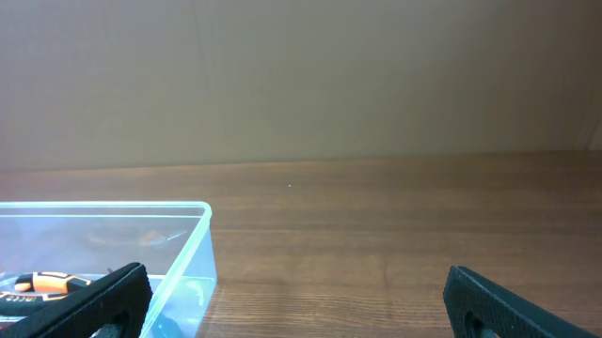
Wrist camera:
1. Depth to the point at (x=410, y=235), please. Answer in cm. Leave out the unit.
40.2
2. Depth to the point at (x=341, y=80), please. Answer in cm. Leave out the unit.
57.4
3. Depth to the point at (x=496, y=139), please. Answer in cm. Leave out the unit.
60.6
4. Depth to the point at (x=150, y=22), please. Answer in cm. Leave out the unit.
54.9
5. Depth to the point at (x=160, y=212), please. Answer in cm. Leave out the unit.
31.8
6. Depth to the point at (x=391, y=108), please. Answer in cm. Leave out the unit.
59.2
7. For this image, determine the depth of the point at (x=110, y=320). Answer in cm. Leave out the unit.
7.7
8. Could you tell me how far apart the point at (x=496, y=139) and the point at (x=150, y=22) really are? Answer in cm. Leave out the unit.
69.7
